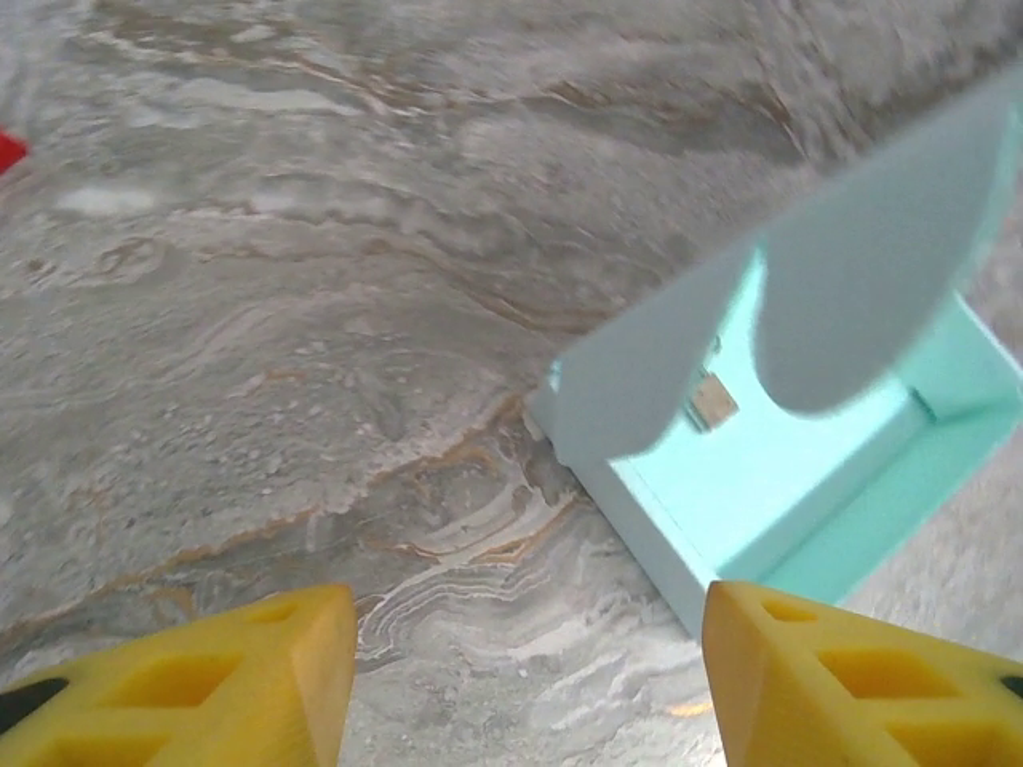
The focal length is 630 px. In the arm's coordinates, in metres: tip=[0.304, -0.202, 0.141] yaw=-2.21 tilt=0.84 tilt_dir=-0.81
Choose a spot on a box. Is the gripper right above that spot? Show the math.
Box: at (800, 480)
Spot straight below the gripper: (456, 628)
Gap right in the picture ≈ 0.130 m
Gap up in the picture ≈ 0.054 m
Picture right, in the arm's axes = (cos(yaw), sin(yaw)) = (cos(-2.21), sin(-2.21)) = (-0.597, -0.803)
Picture up, in the arm's axes = (-sin(yaw), cos(yaw)) = (0.803, -0.597)
Move = gap right * picture right + gap up * picture up = 0.130 * (-0.597, -0.803) + 0.054 * (0.803, -0.597) = (-0.034, -0.137) m
Goal = tip + move = (0.304, -0.202) + (-0.034, -0.137) = (0.270, -0.339) m
Length of the move = sqrt((-0.034)^2 + (-0.137)^2) = 0.141 m
Lined up (within 0.02 m)? 0.141 >= 0.02, so no
